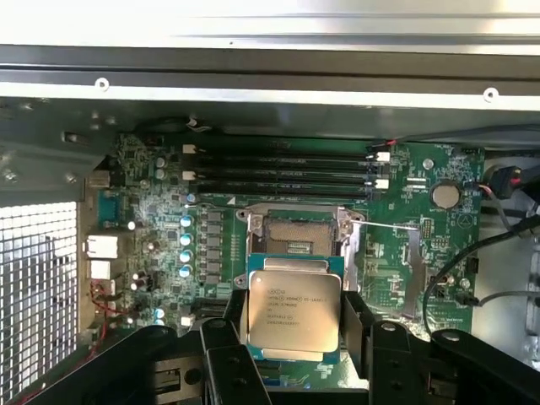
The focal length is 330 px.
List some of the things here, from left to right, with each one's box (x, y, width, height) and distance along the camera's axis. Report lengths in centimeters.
- green motherboard: [98, 132, 385, 256]; 27.9 cm
- black cable: [132, 116, 57, 19]; 24.9 cm
- black RAM slot: [184, 159, 197, 15]; 26.8 cm
- black RAM slot: [196, 170, 172, 16]; 26.9 cm
- black RAM slot: [197, 182, 173, 17]; 27.5 cm
- metal CPU socket: [248, 270, 93, 84]; 14.2 cm
- black cable: [395, 124, 145, 19]; 18.9 cm
- black cable: [422, 231, 95, 104]; 24.0 cm
- black cable connector: [455, 292, 25, 14]; 25.8 cm
- black cable: [477, 291, 63, 15]; 23.4 cm
- black cable: [478, 184, 33, 47]; 23.8 cm
- black cable: [481, 207, 45, 12]; 28.1 cm
- black cable: [484, 148, 56, 11]; 27.6 cm
- black cable connector: [488, 166, 33, 33]; 23.7 cm

